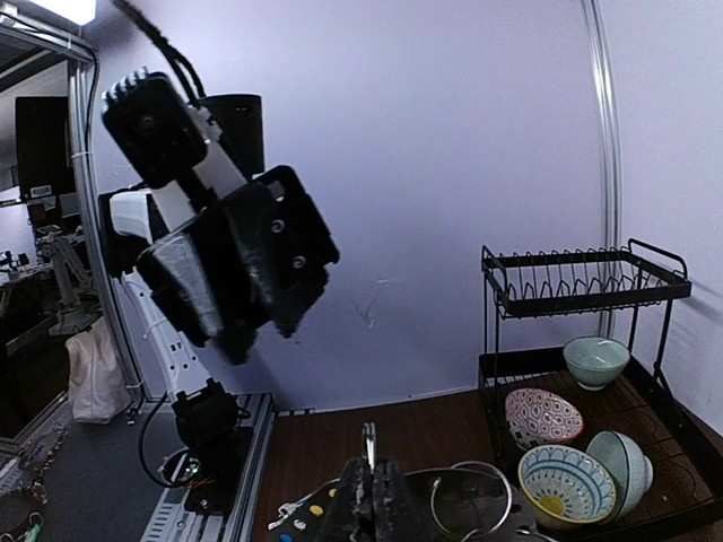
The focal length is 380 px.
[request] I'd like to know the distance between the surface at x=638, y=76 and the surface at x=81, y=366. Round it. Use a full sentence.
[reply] In the real scene, the surface at x=638, y=76 and the surface at x=81, y=366 are separated by 119 cm, point to point.
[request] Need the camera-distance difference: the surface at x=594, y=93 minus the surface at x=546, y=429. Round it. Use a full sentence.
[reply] The depth of the surface at x=594, y=93 exceeds that of the surface at x=546, y=429 by 19 cm.
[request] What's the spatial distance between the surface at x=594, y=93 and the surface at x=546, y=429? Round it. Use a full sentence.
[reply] The Euclidean distance from the surface at x=594, y=93 to the surface at x=546, y=429 measures 63 cm.
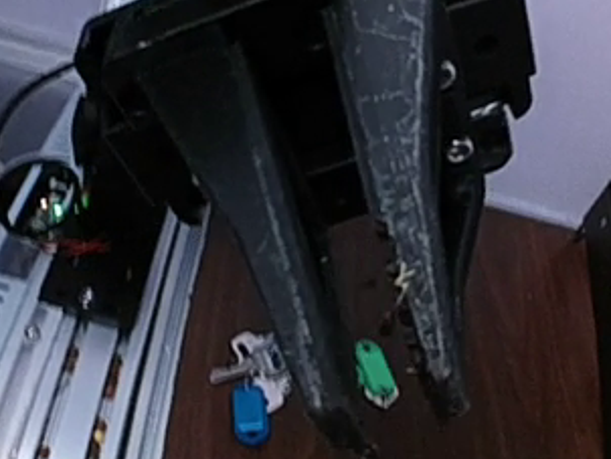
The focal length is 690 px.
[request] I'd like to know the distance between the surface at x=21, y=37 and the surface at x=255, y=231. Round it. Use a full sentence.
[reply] In the real scene, the surface at x=21, y=37 and the surface at x=255, y=231 are separated by 62 cm, point to point.
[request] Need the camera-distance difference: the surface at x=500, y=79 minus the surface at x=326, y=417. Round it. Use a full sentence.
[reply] The depth of the surface at x=500, y=79 exceeds that of the surface at x=326, y=417 by 6 cm.
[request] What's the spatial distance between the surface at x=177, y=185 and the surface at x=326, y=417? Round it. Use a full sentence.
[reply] The Euclidean distance from the surface at x=177, y=185 to the surface at x=326, y=417 measures 9 cm.
